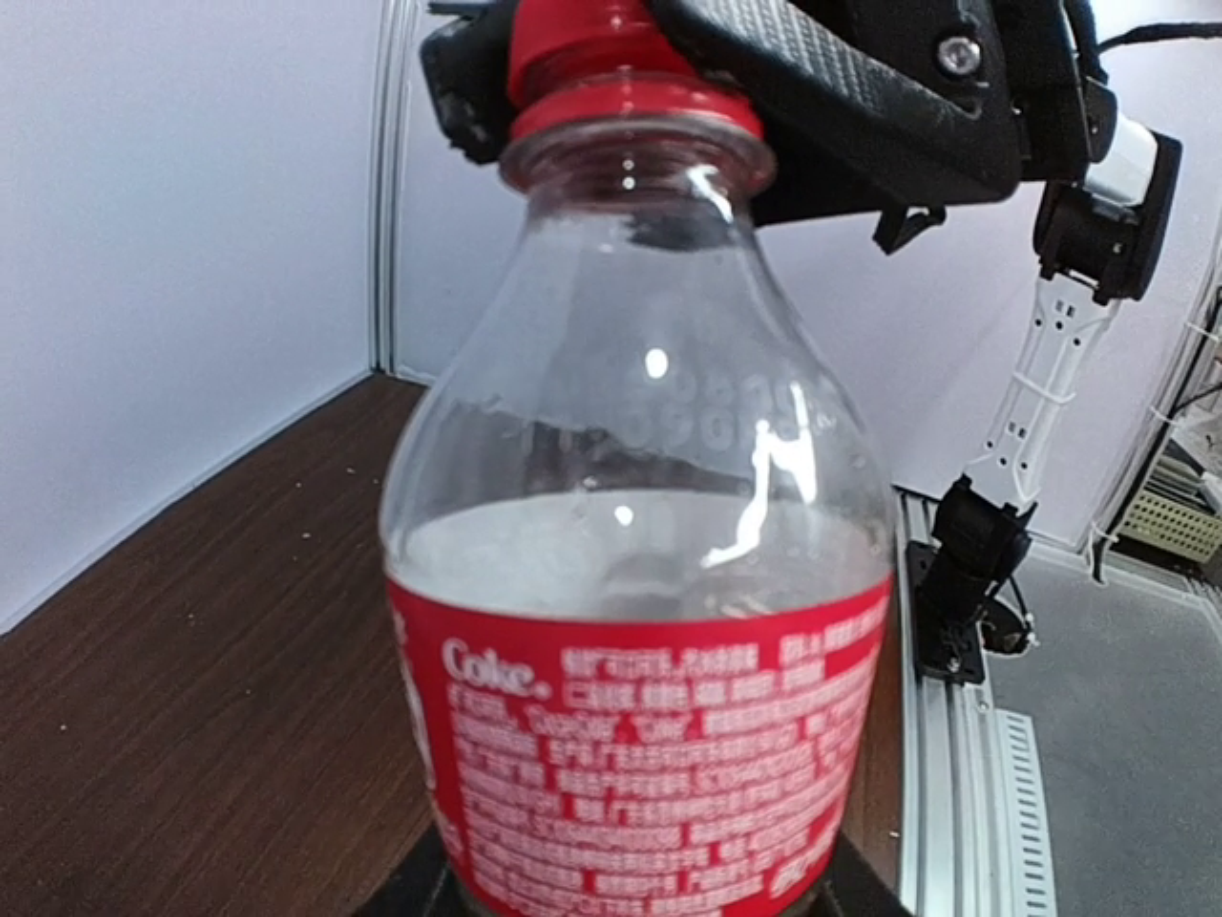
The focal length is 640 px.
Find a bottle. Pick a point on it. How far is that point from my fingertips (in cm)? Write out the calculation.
Where the fingertips would meet: pixel (634, 810), depth ≈ 9.3 cm
Bottle: pixel (638, 539), depth ≈ 5.2 cm
Ahead = object depth - fingertip depth = 5.2 - 9.3 = -4.1 cm
Right of the fingertips ≈ 0.0 cm
Down from the fingertips ≈ -4.8 cm
Total distance = sqrt(ahead^2 + right^2 + down^2) = sqrt((-4.1)^2 + 0.0^2 + (-4.8)^2) = 6.3 cm
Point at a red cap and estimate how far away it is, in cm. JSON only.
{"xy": [587, 58], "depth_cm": 6.0}
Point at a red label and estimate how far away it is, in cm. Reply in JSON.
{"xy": [621, 768], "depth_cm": 5.0}
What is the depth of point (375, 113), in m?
0.69
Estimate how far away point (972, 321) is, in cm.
63.9
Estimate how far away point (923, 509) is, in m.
0.74
